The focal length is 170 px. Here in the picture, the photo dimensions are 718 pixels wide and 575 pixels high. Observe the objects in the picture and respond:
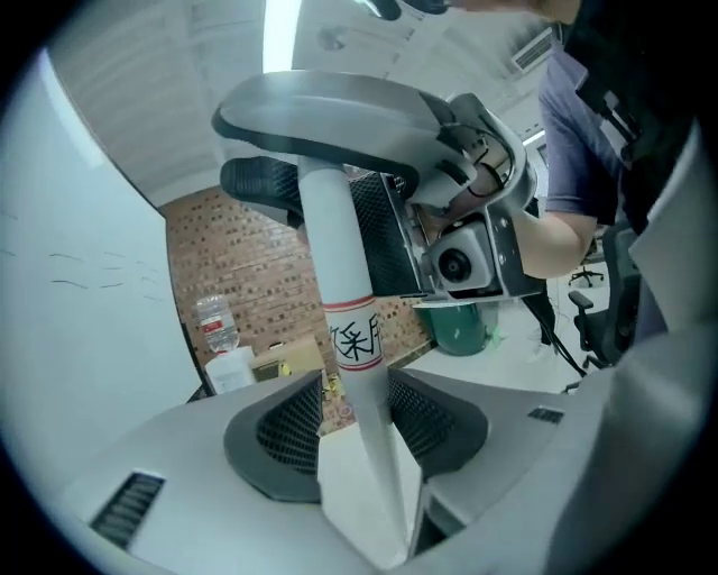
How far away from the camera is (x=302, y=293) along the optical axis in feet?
5.118

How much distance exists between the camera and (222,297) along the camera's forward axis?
3.707 ft

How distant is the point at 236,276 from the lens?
1375 mm

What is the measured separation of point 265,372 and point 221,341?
39.8cm

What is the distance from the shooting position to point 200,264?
1264 mm

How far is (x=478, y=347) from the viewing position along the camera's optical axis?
4.817 ft

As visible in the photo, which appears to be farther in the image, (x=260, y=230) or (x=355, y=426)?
(x=260, y=230)

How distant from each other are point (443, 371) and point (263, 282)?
196.4 cm

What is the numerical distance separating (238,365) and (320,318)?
815 mm

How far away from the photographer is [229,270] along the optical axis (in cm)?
135.8

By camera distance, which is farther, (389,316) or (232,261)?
(389,316)

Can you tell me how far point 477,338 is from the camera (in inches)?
57.02

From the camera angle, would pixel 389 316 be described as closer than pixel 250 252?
No

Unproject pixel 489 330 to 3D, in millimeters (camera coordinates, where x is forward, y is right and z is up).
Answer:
(1485, 1460, -540)

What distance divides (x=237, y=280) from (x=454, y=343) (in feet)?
7.312

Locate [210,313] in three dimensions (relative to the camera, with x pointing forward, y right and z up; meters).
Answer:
(1.013, -1.053, -0.247)

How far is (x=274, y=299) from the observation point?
1.472m

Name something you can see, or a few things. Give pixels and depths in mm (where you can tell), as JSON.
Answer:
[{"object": "water bottle", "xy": [217, 319]}, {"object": "white broom pole", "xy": [336, 259]}, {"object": "brick wall", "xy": [264, 264], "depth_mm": 1470}]
